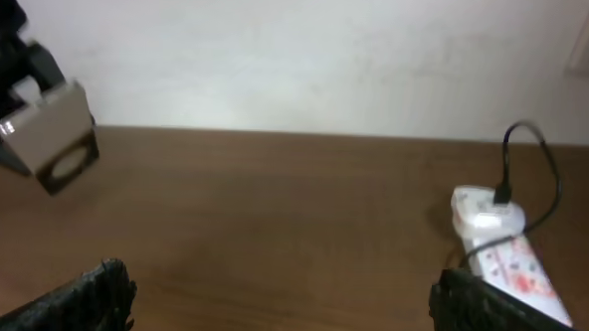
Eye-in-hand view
- Estimate the real-world distance between pixel (449, 125) and pixel (118, 248). I need it in m.
- Approximately 0.596 m
- Depth of pixel (409, 137) from the viewer, in m?
- Approximately 0.646 m
- I'm trying to tell which is farther from the camera, pixel (372, 235) or pixel (14, 52).
- Pixel (372, 235)
- For this photo, is pixel (449, 125) or pixel (263, 224) closer to the camera?
- Pixel (263, 224)
- What's the distance between pixel (438, 86) and pixel (372, 235), in m?
- Approximately 0.319 m
